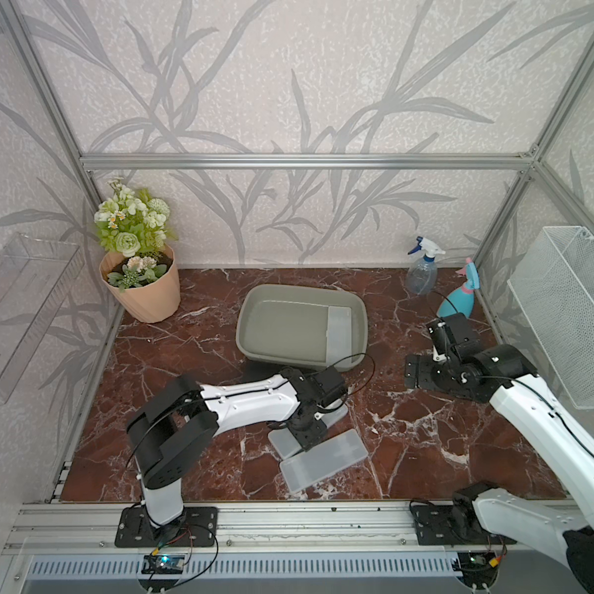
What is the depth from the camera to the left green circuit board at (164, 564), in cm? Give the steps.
True size: about 7.9 cm
Opposite edges: (143, 564), (184, 564)
Apparent size = 184 - 143 = 41 px
Focal length: about 360 px
Depth = focal length * true size / apparent size = 360 * 7.9 / 41 = 69.4 cm
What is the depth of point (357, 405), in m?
0.926
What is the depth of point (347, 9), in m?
0.736
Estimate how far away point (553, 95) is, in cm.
85.9
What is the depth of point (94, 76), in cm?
82.1
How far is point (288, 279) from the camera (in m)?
1.204
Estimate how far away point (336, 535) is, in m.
0.745
